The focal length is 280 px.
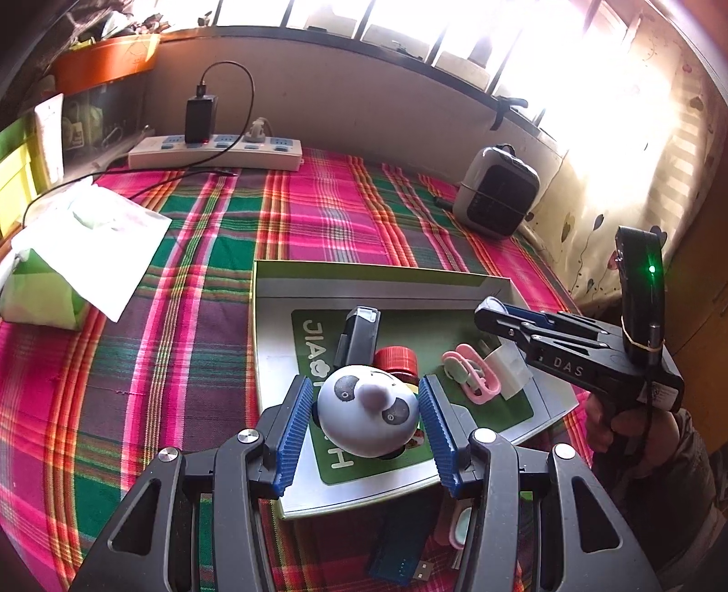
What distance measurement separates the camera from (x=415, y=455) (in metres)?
0.153

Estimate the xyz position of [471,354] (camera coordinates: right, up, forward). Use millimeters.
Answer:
(83, -35, 203)

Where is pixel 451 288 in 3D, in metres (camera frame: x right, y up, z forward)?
(0.080, 0.019, 0.244)

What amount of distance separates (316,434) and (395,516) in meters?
0.067

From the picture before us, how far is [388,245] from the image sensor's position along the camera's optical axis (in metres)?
0.292

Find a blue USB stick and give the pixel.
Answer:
[401, 553]

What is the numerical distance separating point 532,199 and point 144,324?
49.1 centimetres

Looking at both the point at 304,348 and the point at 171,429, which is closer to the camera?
the point at 171,429

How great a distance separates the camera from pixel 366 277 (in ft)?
0.681

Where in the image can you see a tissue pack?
(50, 283)

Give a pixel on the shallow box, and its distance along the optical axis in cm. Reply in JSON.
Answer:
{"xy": [387, 285], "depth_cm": 21.9}

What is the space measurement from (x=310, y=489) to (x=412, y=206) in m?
0.374

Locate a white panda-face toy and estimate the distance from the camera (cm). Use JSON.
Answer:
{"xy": [367, 417], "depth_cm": 10.5}

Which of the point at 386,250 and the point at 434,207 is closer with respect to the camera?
the point at 386,250

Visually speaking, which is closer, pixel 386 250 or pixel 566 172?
pixel 386 250

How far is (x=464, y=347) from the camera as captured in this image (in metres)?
0.206

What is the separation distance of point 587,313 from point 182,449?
791 millimetres

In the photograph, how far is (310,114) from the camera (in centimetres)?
42.2

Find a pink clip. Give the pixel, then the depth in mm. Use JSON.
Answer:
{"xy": [471, 376], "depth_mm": 191}

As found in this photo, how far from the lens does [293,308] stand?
0.644ft

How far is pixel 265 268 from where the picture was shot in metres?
0.175

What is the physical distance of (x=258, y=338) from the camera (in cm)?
17.2
